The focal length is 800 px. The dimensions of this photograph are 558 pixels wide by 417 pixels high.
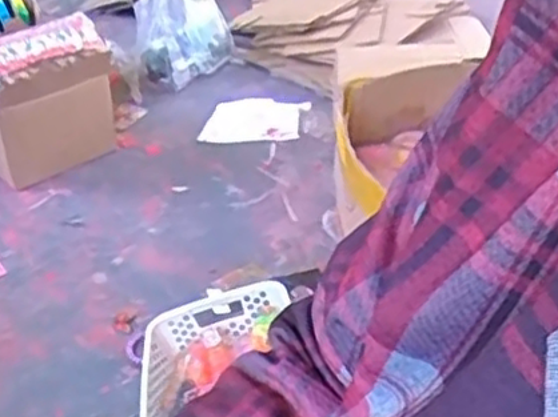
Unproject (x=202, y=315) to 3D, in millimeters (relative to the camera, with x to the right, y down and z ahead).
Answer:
(-103, 143, 1066)

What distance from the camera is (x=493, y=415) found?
0.681 feet

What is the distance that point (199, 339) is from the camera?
1049mm

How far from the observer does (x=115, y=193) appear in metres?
1.460

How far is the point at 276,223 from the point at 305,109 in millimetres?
373

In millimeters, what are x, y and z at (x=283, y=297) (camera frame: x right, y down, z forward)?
(6, 115, 1028)

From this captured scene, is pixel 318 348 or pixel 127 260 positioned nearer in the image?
pixel 318 348

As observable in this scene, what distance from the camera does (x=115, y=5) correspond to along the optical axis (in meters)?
2.146

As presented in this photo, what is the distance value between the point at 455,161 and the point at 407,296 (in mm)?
47

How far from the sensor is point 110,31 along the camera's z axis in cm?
198.6

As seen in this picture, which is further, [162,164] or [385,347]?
[162,164]

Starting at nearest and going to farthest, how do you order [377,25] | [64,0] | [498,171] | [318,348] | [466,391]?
[466,391]
[498,171]
[318,348]
[377,25]
[64,0]

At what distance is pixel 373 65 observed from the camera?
166.7 centimetres

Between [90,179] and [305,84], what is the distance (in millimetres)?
518

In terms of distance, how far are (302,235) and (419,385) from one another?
1.070m

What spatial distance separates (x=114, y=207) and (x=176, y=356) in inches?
18.47

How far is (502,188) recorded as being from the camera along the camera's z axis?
250 mm

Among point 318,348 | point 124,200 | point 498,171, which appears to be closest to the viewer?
point 498,171

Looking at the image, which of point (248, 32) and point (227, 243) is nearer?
point (227, 243)

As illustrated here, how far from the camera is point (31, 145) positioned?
1.444m

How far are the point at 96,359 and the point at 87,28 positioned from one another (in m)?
0.626

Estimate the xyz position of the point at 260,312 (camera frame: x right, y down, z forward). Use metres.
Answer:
(-0.024, 0.137, 1.047)

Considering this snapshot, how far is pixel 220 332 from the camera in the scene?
40.81 inches
